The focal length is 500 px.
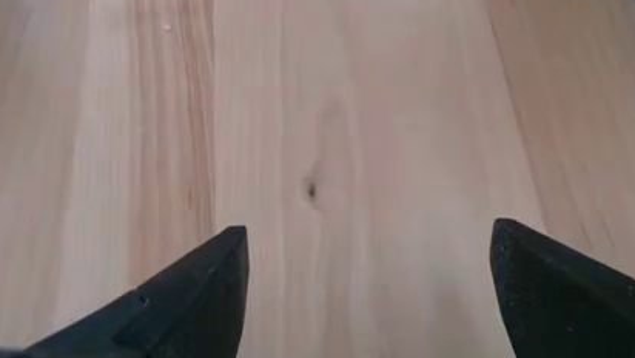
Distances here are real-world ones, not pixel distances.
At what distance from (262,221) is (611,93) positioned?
11.3cm

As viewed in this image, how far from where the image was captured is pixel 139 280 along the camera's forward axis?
0.141m

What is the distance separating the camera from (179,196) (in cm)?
15.0

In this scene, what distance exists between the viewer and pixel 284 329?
0.437ft

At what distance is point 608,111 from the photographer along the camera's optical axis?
15.0cm

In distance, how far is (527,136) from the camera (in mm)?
149

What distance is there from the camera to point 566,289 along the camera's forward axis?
3.14 inches

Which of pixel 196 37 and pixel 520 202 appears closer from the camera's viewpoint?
pixel 520 202

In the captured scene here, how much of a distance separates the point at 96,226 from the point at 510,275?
11.5 cm

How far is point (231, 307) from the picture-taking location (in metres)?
0.091

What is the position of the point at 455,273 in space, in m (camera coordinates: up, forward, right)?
(-0.025, 0.135, 0.037)

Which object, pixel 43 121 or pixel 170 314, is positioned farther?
pixel 43 121

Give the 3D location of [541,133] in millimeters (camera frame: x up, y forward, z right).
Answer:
(14, 149, 67)

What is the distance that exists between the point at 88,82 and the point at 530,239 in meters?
0.144

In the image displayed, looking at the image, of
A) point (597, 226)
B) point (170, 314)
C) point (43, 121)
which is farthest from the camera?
point (43, 121)

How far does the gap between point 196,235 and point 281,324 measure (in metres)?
0.035

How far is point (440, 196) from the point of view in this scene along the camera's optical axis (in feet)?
0.472

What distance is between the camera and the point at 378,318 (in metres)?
0.132

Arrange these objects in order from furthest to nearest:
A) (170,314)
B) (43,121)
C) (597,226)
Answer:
(43,121) > (597,226) > (170,314)

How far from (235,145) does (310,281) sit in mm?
48

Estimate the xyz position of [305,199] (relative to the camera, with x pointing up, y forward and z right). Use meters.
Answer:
(-0.006, 0.146, -0.003)

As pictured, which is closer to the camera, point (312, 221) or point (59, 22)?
point (312, 221)

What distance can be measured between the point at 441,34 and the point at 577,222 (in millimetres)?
72
